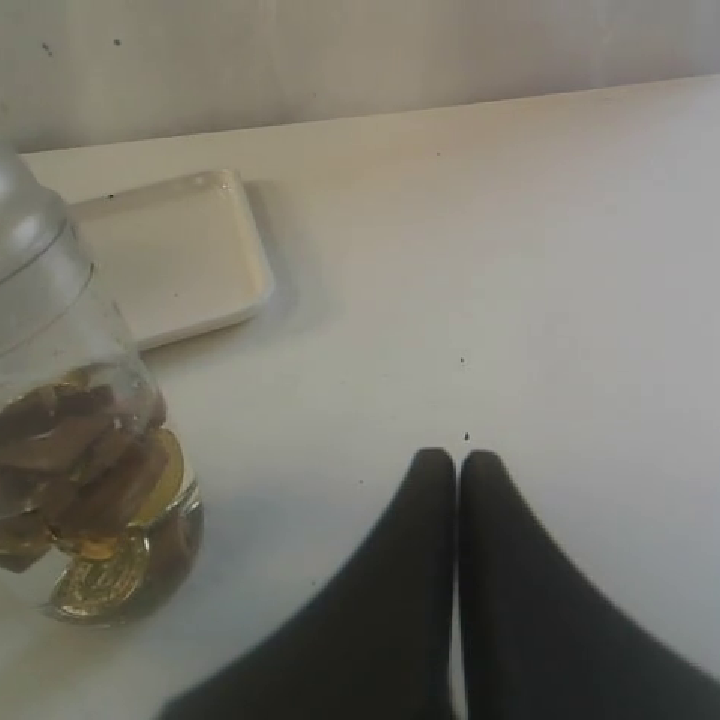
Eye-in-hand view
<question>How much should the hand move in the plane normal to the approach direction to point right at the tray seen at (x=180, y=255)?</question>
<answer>17.9 cm left and 5.8 cm down</answer>
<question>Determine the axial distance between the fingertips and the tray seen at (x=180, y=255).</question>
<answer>about 39.4 cm</answer>
